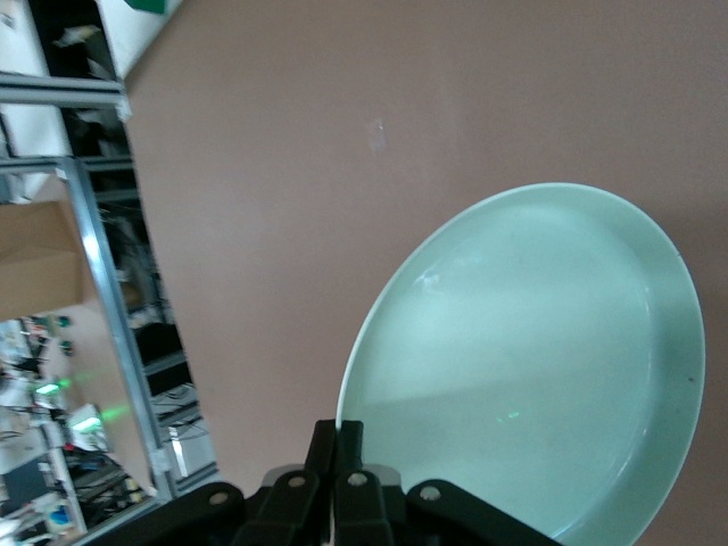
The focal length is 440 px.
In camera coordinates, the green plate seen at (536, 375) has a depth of 21 cm.
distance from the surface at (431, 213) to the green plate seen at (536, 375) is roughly 22 cm
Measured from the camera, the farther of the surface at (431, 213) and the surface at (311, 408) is the surface at (311, 408).
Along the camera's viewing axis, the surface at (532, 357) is 21 cm out.
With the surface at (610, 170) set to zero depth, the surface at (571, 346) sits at -7 cm.
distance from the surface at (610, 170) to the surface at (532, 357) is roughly 16 cm
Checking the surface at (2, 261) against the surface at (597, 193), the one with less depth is the surface at (597, 193).
